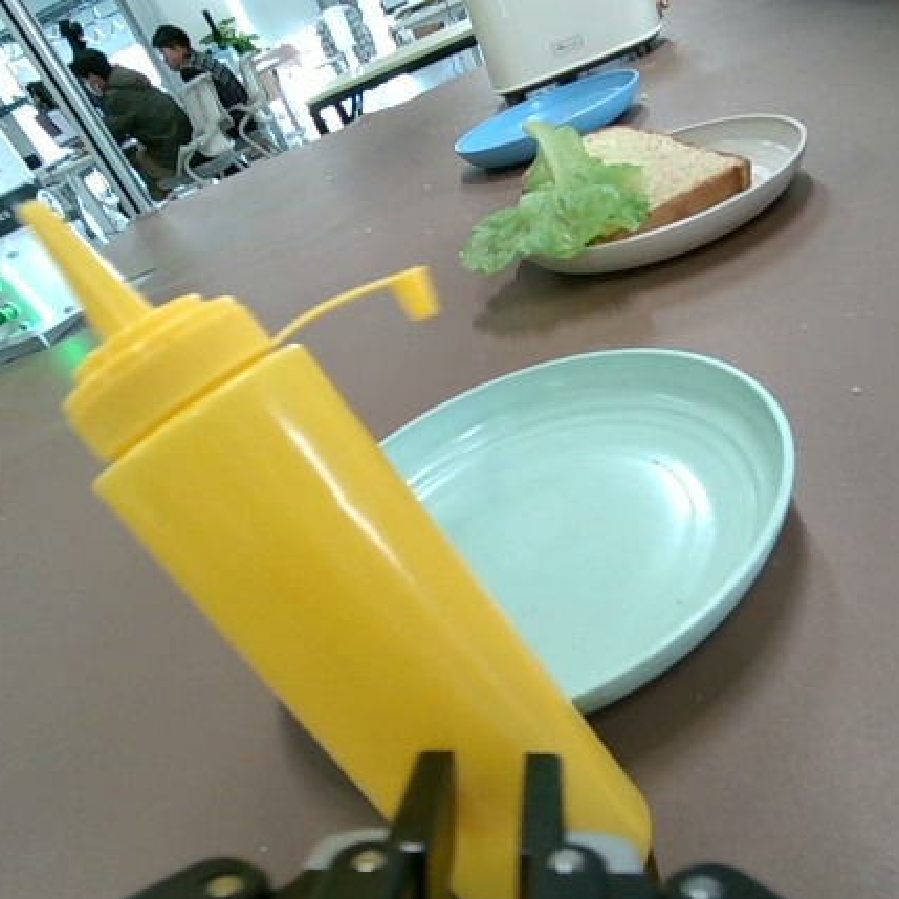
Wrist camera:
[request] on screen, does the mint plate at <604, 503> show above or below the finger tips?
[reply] Above.
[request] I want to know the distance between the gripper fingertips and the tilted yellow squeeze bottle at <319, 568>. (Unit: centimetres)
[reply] Roughly 5.9 centimetres.
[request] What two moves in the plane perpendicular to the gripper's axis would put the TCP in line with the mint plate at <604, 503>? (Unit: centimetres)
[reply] Right: 3.5 centimetres, up: 4.4 centimetres.
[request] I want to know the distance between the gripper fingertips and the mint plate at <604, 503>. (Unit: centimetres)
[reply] Roughly 15.5 centimetres.
